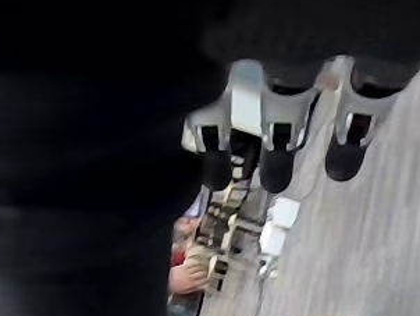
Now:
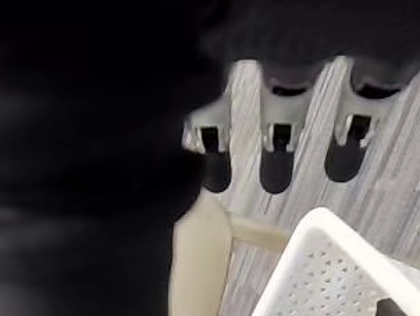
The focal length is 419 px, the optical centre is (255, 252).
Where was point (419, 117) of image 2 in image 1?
out of view
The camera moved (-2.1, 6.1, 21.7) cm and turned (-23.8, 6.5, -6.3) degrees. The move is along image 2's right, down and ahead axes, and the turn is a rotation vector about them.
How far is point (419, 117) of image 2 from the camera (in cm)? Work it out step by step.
Same point in image 1: out of view, so can't triangulate
Estimated depth ≈ 108.2 cm
